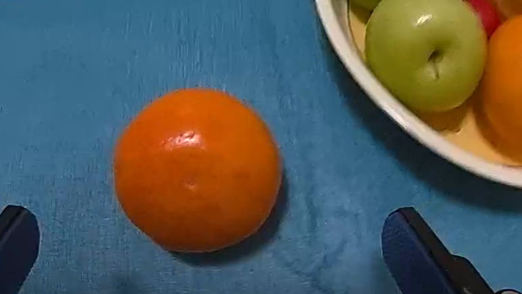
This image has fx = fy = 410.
Q: Scanning upward from the bottom edge of the image, which of the apple seen at (424, 38) or the mandarin seen at (197, 165) do you hit last?
(A) the apple (B) the mandarin
A: A
Q: If the robot visits the mandarin seen at (197, 165) first and then the apple seen at (424, 38), which way does it travel between them, left or right?
(A) left (B) right
A: B
Q: In which direction, leftward or rightward from the camera, would a sideways sweep of the apple seen at (424, 38) bring it into contact with the mandarin seen at (197, 165)?
(A) rightward (B) leftward
A: B
